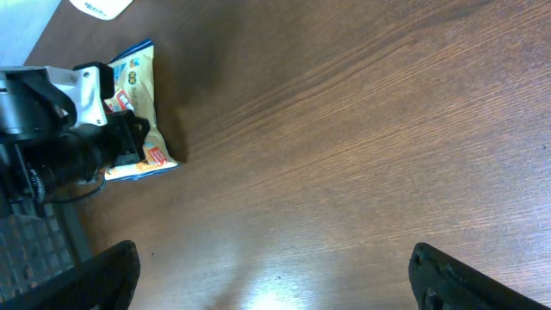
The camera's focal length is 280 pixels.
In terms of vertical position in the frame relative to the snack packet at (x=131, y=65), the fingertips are further down.
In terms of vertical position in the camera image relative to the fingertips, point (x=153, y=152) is further up.
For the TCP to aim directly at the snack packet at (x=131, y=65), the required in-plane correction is 9 in left and 1 in up.
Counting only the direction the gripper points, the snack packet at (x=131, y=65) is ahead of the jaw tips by 15 in.
